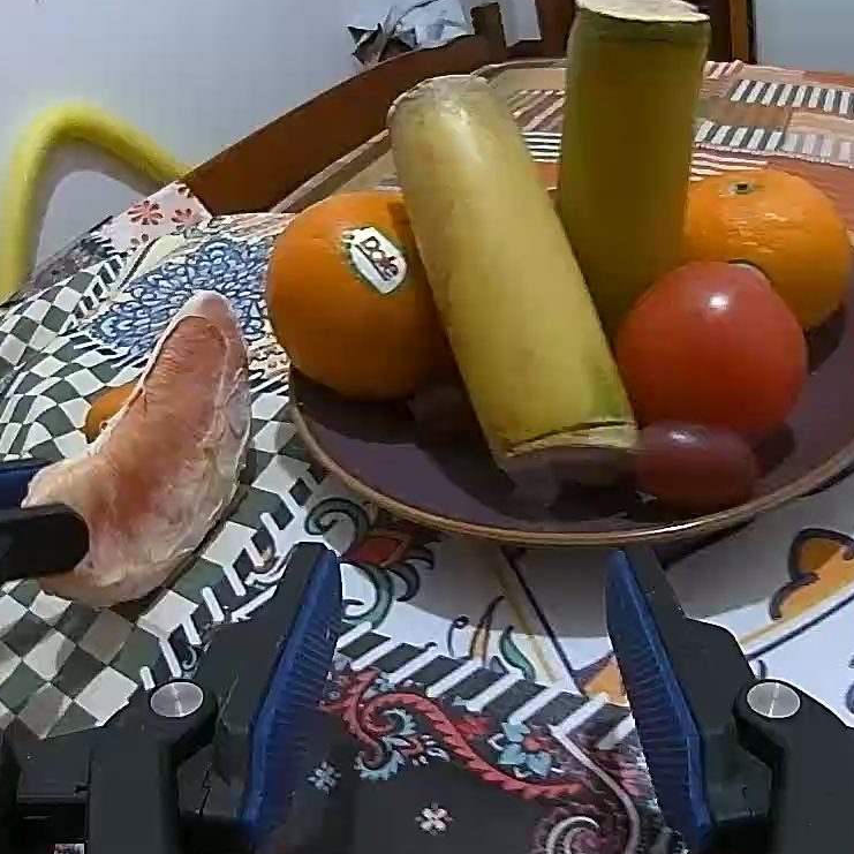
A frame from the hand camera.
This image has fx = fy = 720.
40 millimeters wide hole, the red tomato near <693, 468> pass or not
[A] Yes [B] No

A

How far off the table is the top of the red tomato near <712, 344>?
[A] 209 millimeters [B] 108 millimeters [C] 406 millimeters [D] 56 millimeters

D

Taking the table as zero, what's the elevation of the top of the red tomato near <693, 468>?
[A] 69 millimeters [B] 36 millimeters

B

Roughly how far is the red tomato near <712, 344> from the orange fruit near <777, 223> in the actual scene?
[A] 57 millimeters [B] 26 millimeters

A

